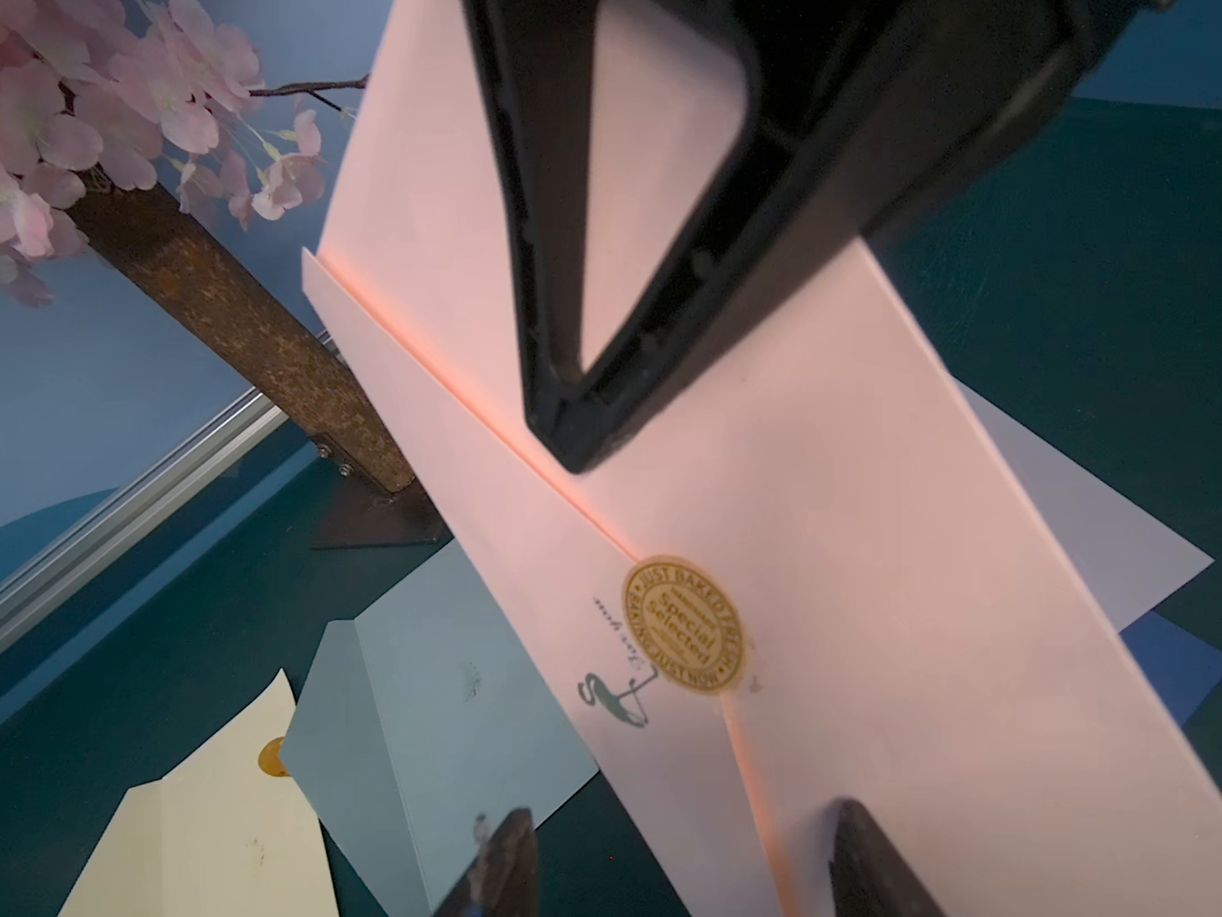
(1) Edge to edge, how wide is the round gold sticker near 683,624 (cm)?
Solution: 2.7 cm
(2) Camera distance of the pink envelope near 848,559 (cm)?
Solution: 8.3 cm
